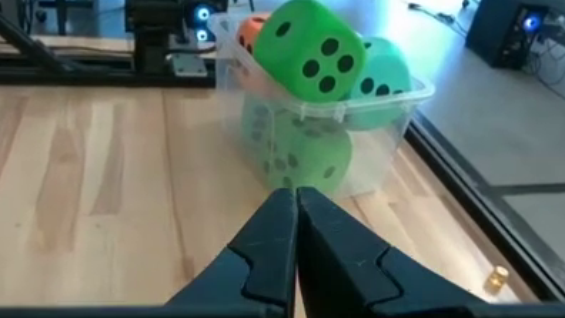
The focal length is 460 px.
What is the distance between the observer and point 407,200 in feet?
1.915

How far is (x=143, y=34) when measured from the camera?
673mm

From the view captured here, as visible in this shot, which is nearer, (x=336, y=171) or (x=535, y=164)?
(x=336, y=171)

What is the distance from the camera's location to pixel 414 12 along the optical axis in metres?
4.299

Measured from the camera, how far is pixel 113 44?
797mm

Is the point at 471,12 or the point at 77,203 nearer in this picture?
the point at 77,203

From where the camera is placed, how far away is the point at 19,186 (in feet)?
1.607

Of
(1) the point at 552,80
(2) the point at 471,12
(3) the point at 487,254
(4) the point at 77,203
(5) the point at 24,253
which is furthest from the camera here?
(2) the point at 471,12

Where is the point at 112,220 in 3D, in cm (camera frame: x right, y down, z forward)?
(-17.6, 6.3, 47.5)

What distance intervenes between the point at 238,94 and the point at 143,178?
0.151 metres

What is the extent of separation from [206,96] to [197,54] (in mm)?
107

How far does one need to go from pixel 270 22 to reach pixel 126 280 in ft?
0.904

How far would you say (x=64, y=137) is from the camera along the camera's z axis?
1.882 feet

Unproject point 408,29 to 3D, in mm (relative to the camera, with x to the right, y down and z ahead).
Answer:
(1040, -1075, 3829)

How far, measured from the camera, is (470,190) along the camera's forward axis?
1.965ft

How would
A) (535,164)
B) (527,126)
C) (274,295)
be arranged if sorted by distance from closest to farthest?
1. (274,295)
2. (535,164)
3. (527,126)

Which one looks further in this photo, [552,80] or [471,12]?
[471,12]

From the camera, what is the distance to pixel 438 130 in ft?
8.247

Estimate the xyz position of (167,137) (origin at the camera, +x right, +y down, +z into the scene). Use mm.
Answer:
(-153, -29, 611)

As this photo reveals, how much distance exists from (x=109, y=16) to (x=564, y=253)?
8.673 feet

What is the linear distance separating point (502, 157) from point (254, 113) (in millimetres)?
2189

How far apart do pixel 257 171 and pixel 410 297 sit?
508 mm

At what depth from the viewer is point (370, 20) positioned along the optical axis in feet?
12.696
